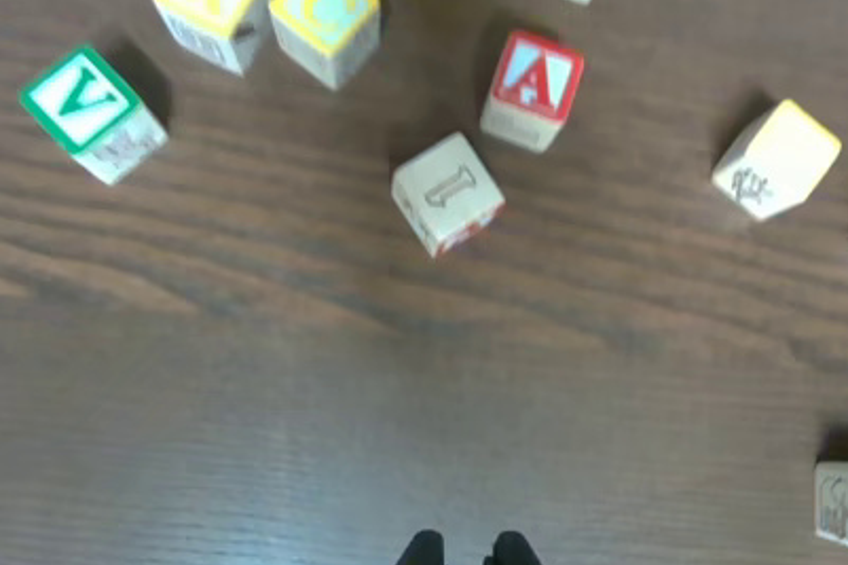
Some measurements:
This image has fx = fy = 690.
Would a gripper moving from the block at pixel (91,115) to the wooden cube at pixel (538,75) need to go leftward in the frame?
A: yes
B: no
B
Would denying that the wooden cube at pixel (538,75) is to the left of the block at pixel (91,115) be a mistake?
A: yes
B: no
B
